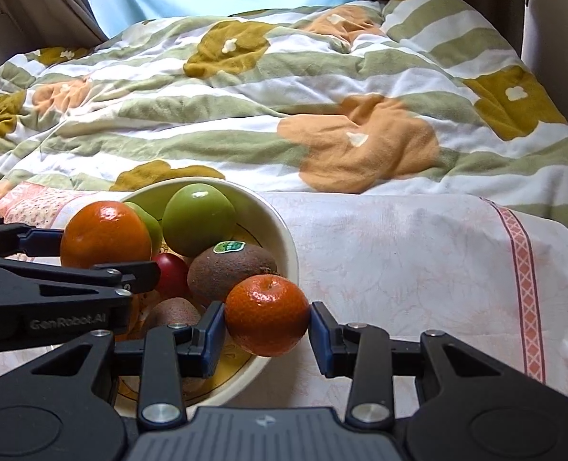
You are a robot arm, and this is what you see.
**Along the viewing direction, how far away is the spot at pixel column 276, row 21, in inches? A rough figure will do.**
38

**What is the Euclidean distance between the spot at pixel column 198, row 1 and the spot at pixel column 211, row 344, in inches? A rough figure will do.**
60

**dist the spot at pixel column 149, row 284 to the spot at pixel column 307, row 322, in inches? A rough figure will do.**
4

